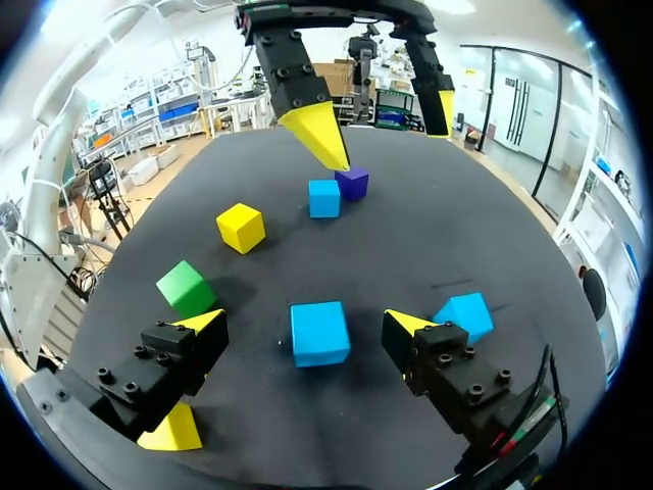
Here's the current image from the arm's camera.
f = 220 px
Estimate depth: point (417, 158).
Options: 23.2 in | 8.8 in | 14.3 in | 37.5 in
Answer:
14.3 in
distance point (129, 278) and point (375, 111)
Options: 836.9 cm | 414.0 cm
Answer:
414.0 cm
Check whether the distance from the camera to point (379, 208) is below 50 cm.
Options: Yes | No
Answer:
Yes
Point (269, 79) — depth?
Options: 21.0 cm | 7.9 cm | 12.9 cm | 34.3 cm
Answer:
7.9 cm
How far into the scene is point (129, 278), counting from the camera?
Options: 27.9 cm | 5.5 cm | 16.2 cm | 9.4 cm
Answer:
16.2 cm
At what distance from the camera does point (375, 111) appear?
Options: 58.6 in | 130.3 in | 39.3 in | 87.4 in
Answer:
130.3 in
